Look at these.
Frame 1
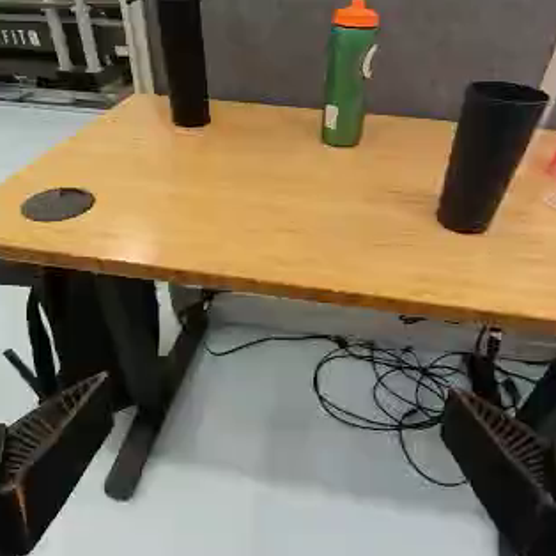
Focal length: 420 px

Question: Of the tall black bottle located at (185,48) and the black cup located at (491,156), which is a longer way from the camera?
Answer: the tall black bottle

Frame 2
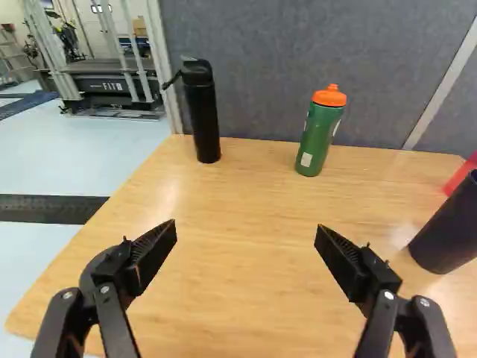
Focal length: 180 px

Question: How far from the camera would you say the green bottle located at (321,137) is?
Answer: 39 cm

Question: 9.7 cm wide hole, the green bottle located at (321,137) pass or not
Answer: yes

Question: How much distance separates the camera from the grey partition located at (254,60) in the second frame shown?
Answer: 50 cm

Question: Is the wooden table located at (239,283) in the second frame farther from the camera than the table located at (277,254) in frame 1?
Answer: no

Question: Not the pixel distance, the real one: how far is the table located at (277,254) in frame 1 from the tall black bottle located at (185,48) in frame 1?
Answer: 43 cm

